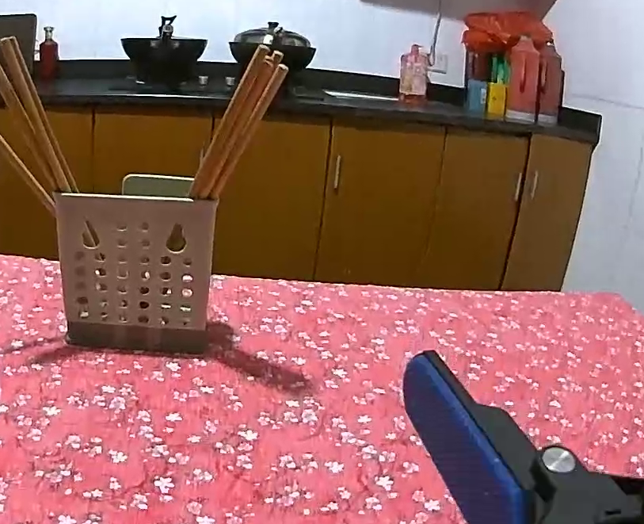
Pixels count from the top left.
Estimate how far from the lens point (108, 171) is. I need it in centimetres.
About 142.5 centimetres from the camera.
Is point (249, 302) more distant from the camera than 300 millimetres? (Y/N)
Y
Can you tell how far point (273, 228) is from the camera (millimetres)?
1630 millimetres.
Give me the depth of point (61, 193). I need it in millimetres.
I'd estimate 340 millimetres.
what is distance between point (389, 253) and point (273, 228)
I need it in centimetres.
Somewhere around 43.6 centimetres.
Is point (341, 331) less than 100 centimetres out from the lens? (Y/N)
Y
